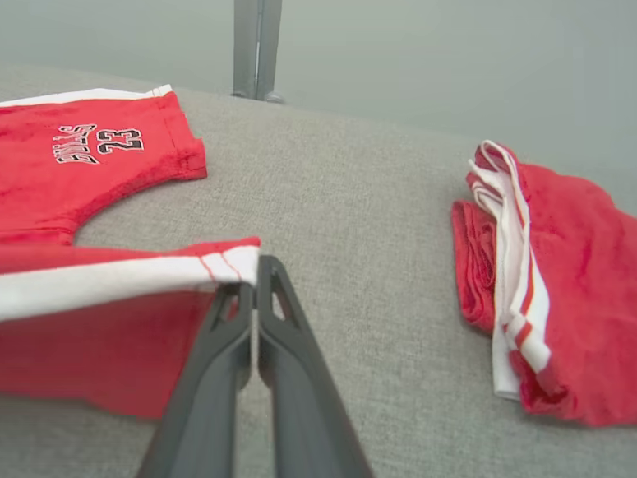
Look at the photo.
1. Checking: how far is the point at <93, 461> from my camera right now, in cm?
13.9
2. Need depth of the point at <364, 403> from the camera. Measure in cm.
17.7
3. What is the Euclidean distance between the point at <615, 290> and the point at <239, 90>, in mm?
561
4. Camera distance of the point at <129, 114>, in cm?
29.0
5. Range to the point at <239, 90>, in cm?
64.1
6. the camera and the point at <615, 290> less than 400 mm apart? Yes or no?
Yes
